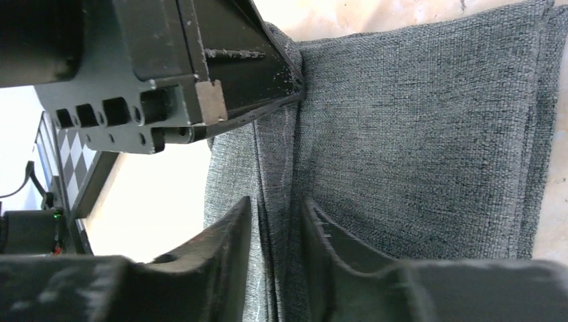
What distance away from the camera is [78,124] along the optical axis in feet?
0.317

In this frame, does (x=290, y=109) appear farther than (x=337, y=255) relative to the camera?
Yes

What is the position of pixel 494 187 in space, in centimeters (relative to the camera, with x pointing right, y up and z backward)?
(7.5, -0.9, -10.2)

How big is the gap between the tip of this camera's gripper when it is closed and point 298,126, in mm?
44

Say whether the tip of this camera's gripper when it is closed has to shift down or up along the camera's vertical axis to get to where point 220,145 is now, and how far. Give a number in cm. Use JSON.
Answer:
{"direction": "up", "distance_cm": 3.1}

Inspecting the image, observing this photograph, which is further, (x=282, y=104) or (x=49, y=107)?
(x=282, y=104)

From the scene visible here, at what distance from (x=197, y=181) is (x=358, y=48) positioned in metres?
0.152

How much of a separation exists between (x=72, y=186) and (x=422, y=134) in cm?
41.1

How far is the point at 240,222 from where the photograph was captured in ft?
0.357

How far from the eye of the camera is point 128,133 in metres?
0.083

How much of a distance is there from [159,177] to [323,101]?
181 millimetres

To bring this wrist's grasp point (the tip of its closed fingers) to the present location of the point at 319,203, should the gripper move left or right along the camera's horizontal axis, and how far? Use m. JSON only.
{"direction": "right", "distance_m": 0.022}

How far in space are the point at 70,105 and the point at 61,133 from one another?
0.414 m

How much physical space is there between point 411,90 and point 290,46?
69 millimetres

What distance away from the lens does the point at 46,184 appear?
20.11 inches

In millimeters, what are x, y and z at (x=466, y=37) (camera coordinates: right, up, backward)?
(71, 49, -112)

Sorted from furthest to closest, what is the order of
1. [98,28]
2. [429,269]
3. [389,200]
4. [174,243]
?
1. [174,243]
2. [389,200]
3. [98,28]
4. [429,269]

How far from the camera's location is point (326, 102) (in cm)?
15.1

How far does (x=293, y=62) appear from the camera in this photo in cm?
15.5

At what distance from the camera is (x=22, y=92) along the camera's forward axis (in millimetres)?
557

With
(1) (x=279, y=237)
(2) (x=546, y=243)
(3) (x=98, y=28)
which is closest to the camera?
(3) (x=98, y=28)

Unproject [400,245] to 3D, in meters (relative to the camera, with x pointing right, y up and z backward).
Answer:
(0.049, -0.034, -0.120)

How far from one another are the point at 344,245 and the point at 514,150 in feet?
0.232

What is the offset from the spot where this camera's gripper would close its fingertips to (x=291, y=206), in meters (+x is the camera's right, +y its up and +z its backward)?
(0.008, -0.003, -0.008)

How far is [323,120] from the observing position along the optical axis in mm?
152

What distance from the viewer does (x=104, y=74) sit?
75mm

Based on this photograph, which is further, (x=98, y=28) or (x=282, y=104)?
(x=282, y=104)
